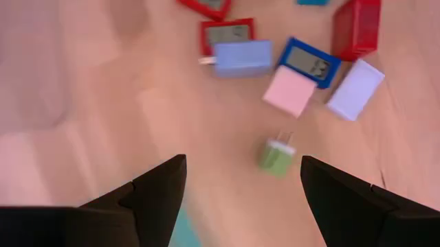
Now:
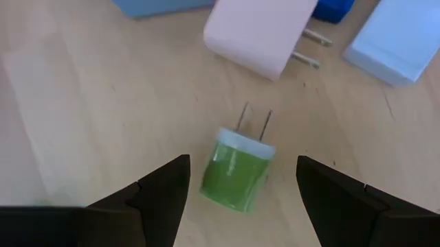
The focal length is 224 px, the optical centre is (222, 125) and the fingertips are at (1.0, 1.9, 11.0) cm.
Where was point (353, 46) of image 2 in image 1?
[329, 104]
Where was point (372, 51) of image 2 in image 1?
[337, 106]
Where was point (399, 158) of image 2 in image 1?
[347, 152]
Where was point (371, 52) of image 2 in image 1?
[336, 107]
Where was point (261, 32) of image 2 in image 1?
[291, 98]
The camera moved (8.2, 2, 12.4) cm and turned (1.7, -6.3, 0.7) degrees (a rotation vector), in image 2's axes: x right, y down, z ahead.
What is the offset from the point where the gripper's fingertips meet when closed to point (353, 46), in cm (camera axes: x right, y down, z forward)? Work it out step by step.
In image 1: (329, 104)
Lens distortion: small
With the camera's turn undone = (329, 104) rotated by (-1.7, 6.3, -0.7) degrees = (360, 108)
Parallax in y = 108 - 46 = 62 px
Pixels from centre = 108 - 125 = -17 px
Depth = (focal length * move down - pixels from centre * move ahead) / parallax = (224 * 2 - (-17) * 12.4) / 62 = (448 - (-210.8)) / 62 = 658.8 / 62 = 10.6 cm
Right of the camera = (x - centre x) * depth / focal length = (353 - 222) * 10.6 / 224 = 6.2 cm
Down from the camera = (y - centre y) * depth / focal length = (46 - 125) * 10.6 / 224 = -3.7 cm
From the fingertips = (right, down, depth) - fingertips = (6.2, -3.7, 10.6) - (1.0, 1.9, 11.0) = (5.2, -5.6, -0.4) cm
Is that point where the fingertips would close? no
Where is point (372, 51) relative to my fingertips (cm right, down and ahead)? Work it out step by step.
In image 1: (337, 106)
Lens distortion: small
With the camera's turn undone = (337, 106) rotated by (-1.7, 6.3, -0.7) degrees = (370, 110)
Parallax in y = 110 - 51 = 59 px
Pixels from centre = 110 - 125 = -15 px
Depth = (focal length * move down - pixels from centre * move ahead) / parallax = (224 * 2 - (-15) * 12.4) / 59 = (448 - (-186)) / 59 = 634 / 59 = 10.7 cm
Right of the camera = (x - centre x) * depth / focal length = (372 - 222) * 10.7 / 224 = 7.2 cm
Down from the camera = (y - centre y) * depth / focal length = (51 - 125) * 10.7 / 224 = -3.5 cm
From the fingertips = (right, down, depth) - fingertips = (7.2, -3.5, 10.7) - (1.0, 1.9, 11.0) = (6.2, -5.4, -0.3) cm
Is that point where the fingertips would close? no
